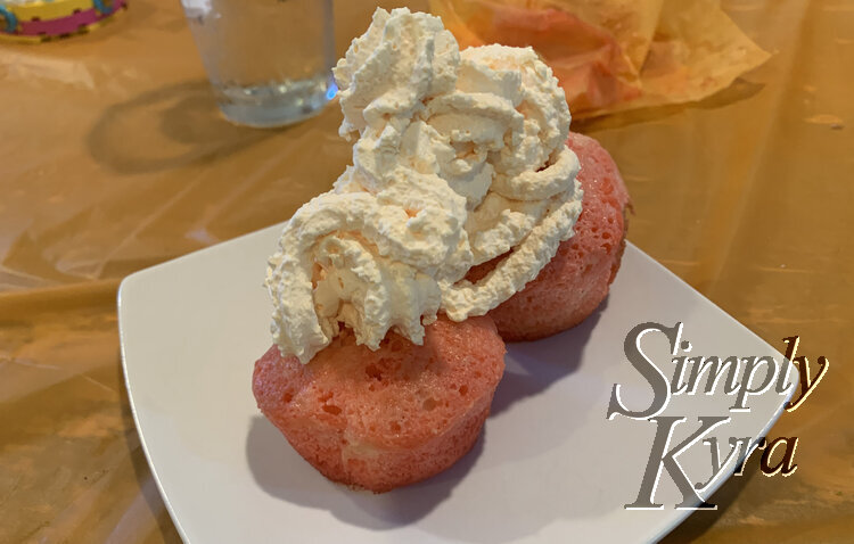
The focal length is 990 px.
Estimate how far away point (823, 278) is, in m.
0.36
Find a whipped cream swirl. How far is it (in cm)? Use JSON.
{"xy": [427, 189], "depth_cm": 25.1}
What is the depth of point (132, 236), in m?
0.40
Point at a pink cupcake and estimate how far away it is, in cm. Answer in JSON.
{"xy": [573, 255], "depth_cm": 29.4}
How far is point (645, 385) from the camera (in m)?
0.29
